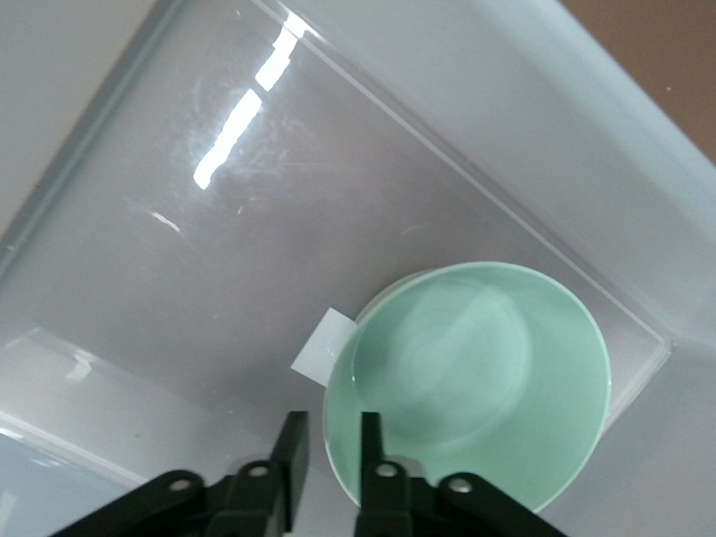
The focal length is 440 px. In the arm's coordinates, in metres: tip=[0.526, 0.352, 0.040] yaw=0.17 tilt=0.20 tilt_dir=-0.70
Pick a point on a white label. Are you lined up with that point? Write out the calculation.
White label: pixel (321, 348)
Spot straight below the gripper: (332, 421)
Offset right in the image ≈ -0.002 m
Offset up in the image ≈ 0.017 m
Image right, in the arm's axes = (cos(yaw), sin(yaw)) = (cos(0.17), sin(0.17)) = (0.986, 0.169)
Image up, in the arm's axes = (-sin(yaw), cos(yaw)) = (-0.169, 0.986)
Move = offset right × image right + offset up × image up = -0.002 × (0.986, 0.169) + 0.017 × (-0.169, 0.986) = (-0.005, 0.016) m
Target = tip + move = (0.526, 0.352) + (-0.005, 0.016) = (0.521, 0.368) m
Distance to move = √((-0.005)² + 0.016²) = 0.017 m
Lined up (within 0.02 m)? 0.017 < 0.02, so yes
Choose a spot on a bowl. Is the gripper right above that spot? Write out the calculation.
Bowl: pixel (481, 382)
Spot straight below the gripper: (332, 421)
Offset right in the image ≈ 0.078 m
Offset up in the image ≈ -0.007 m, ignoring height (the point only appears above the landing spot because of the viewpoint)
Image right, in the arm's axes = (cos(yaw), sin(yaw)) = (cos(0.17), sin(0.17)) = (0.986, 0.169)
Image up, in the arm's axes = (-sin(yaw), cos(yaw)) = (-0.169, 0.986)
Move = offset right × image right + offset up × image up = 0.078 × (0.986, 0.169) + (-0.007) × (-0.169, 0.986) = (0.078, 0.006) m
Target = tip + move = (0.526, 0.352) + (0.078, 0.006) = (0.604, 0.358) m
Distance to move = √(0.078² + 0.006²) = 0.078 m
Lined up (within 0.02 m)? 0.078 ≥ 0.02, so no
